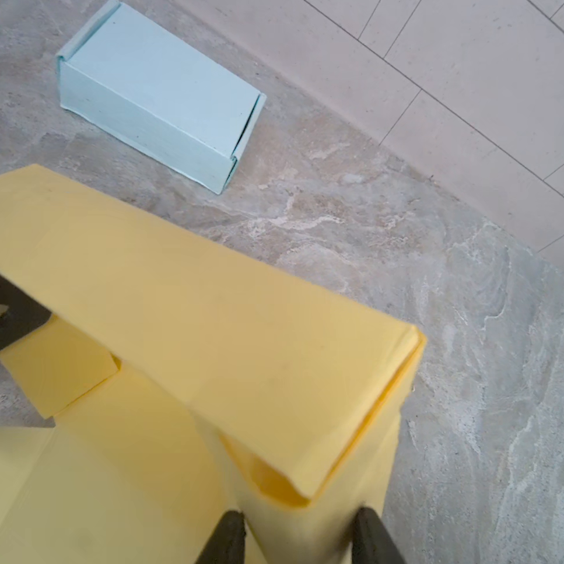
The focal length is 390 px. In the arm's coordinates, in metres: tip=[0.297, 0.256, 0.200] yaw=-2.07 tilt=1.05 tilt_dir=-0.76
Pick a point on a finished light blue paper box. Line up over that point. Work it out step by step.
Finished light blue paper box: pixel (157, 100)
Going straight down, the gripper lands at: (286, 533)
Offset right in the image ≈ -0.059 m
Offset up in the image ≈ 0.305 m
Image right, in the arm's axes = (cos(yaw), sin(yaw)) = (cos(-2.07), sin(-2.07)) = (-0.479, -0.878)
Image up, in the arm's axes = (-sin(yaw), cos(yaw)) = (0.878, -0.479)
Move = offset right * image right + offset up * image up = -0.059 * (-0.479, -0.878) + 0.305 * (0.878, -0.479) = (0.296, -0.094) m
New position = tip + move = (0.297, 0.256) + (0.296, -0.094) = (0.593, 0.162) m
Distance to move = sqrt(0.296^2 + (-0.094)^2) = 0.311 m
Lined up to begin with (within 0.02 m)? 0.311 >= 0.02, so no
